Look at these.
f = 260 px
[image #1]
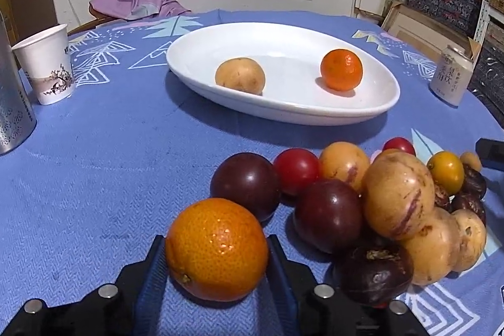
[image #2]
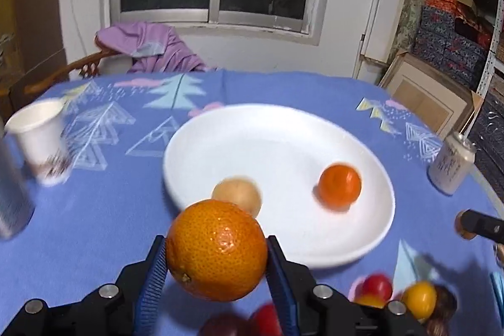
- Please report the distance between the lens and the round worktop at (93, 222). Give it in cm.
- 23.7 cm.
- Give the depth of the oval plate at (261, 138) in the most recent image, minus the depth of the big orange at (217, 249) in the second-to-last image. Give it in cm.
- 24.8 cm.
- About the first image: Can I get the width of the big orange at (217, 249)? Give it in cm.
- 4.6 cm.
